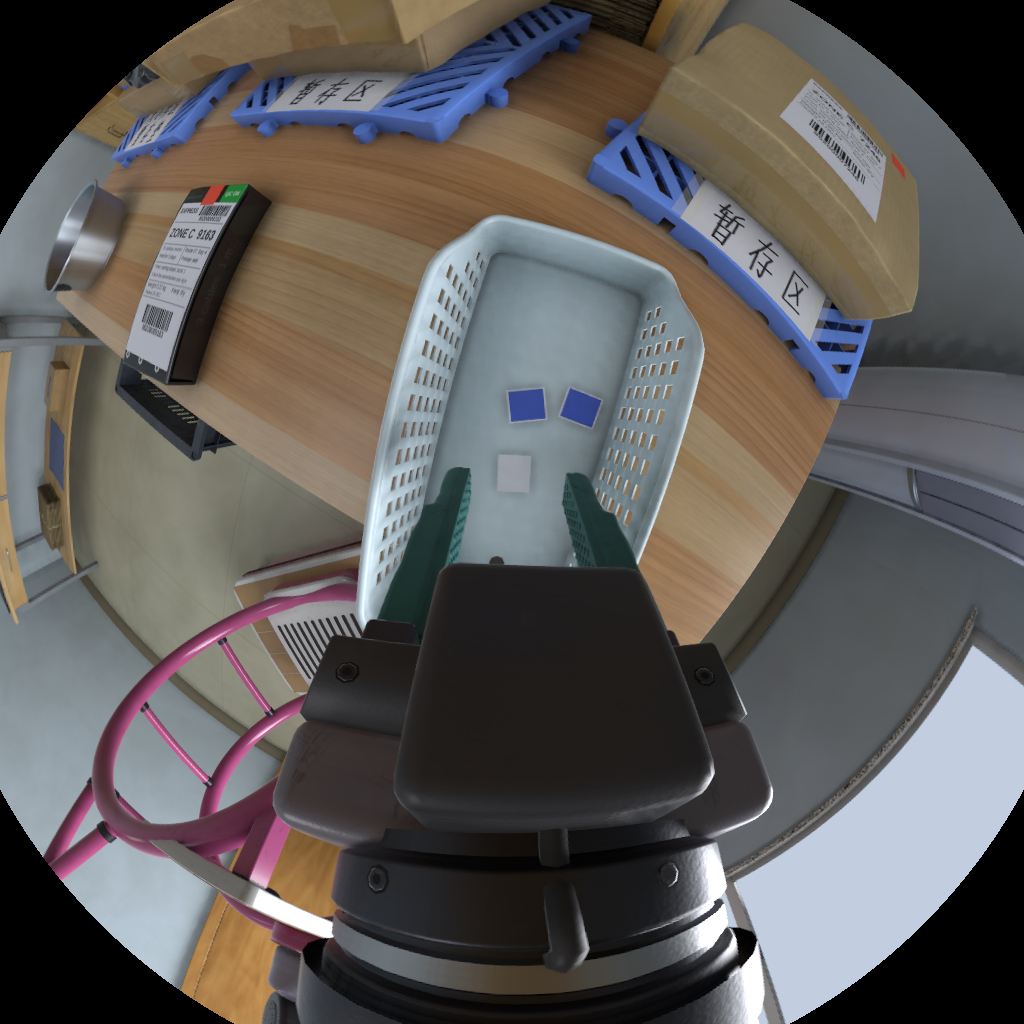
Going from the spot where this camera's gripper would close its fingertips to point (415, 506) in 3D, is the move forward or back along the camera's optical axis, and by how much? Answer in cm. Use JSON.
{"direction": "forward", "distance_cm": 6.7}

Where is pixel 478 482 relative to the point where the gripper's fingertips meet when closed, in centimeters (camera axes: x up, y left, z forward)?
(0.9, 2.7, 8.2)

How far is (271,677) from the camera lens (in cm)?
124.0

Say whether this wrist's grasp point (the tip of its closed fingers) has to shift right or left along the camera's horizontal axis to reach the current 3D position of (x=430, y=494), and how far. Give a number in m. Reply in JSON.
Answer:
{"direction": "left", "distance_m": 0.062}

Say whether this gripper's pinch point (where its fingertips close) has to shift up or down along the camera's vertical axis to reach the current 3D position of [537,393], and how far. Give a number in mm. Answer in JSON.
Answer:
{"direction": "up", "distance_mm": 69}

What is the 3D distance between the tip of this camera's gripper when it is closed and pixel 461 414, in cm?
9.6

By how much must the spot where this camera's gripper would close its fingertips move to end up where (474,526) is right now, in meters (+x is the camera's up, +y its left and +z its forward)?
(-0.023, 0.030, 0.091)

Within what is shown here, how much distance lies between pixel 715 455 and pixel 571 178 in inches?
10.01

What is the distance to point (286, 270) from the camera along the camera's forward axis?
0.199 m

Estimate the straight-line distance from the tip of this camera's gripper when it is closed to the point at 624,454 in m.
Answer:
0.083

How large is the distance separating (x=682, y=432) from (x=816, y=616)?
134.9cm

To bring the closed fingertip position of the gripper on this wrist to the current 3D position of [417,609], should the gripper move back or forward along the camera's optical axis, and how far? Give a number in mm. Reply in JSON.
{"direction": "back", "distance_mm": 85}

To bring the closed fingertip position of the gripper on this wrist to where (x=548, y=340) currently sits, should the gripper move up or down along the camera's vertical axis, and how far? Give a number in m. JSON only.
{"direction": "up", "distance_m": 0.107}

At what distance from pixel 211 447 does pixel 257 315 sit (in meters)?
0.743

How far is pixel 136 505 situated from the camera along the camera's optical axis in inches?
39.49

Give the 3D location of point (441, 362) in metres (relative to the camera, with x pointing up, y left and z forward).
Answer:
(0.089, 0.042, 0.194)

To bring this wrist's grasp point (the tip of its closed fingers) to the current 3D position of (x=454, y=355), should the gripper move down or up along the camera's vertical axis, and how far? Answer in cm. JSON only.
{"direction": "up", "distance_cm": 9.0}

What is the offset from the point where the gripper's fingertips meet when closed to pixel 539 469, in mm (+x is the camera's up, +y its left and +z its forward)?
(18, -17, 81)

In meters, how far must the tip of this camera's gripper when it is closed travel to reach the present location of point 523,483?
0.081

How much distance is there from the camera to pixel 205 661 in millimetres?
1240
